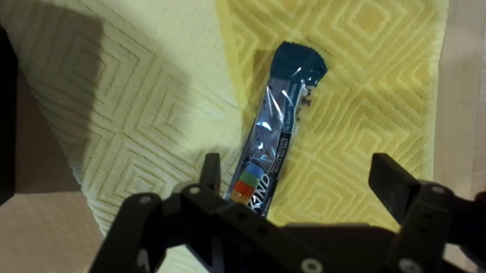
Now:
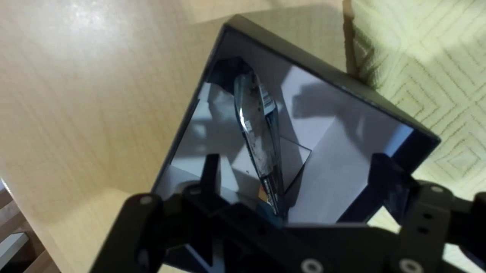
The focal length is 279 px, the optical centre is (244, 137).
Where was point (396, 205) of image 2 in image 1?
on the gripper
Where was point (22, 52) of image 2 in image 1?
out of view
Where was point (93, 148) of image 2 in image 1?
out of view
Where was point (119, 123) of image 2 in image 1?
out of view
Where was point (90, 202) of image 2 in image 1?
out of view
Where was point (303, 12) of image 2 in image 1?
out of view
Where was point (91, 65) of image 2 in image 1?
out of view
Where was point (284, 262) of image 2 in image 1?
on the gripper
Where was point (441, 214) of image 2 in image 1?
on the gripper
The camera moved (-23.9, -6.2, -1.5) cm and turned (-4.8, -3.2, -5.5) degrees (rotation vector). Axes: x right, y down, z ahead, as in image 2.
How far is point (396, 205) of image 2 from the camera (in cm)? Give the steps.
In image 1: it moves with the camera, so can't triangulate
Depth by eye ≈ 13.4 cm
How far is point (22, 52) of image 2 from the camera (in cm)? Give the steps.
In image 1: out of view, so can't triangulate
Depth by eye ≈ 23.1 cm
